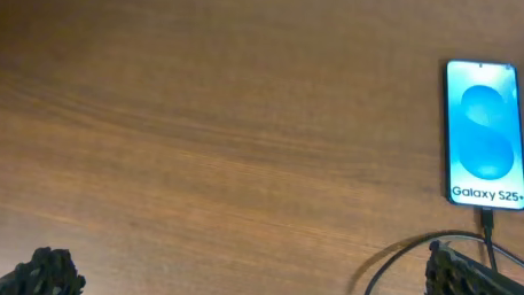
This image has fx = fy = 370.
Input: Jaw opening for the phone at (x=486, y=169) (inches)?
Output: 3.1 in
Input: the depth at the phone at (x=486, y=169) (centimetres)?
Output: 37.1 cm
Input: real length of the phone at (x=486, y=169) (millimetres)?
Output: 156 mm
